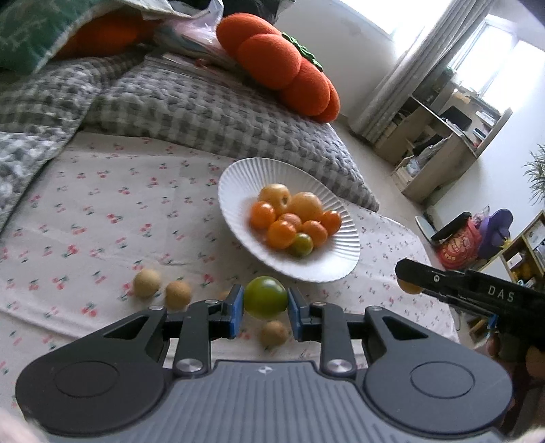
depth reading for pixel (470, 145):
1.36 metres
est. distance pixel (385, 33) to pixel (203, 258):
2.61 metres
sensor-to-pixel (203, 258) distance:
0.28 metres
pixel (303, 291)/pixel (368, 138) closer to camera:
pixel (303, 291)
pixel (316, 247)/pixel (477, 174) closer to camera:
pixel (316, 247)
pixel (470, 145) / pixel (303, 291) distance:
1.98 metres
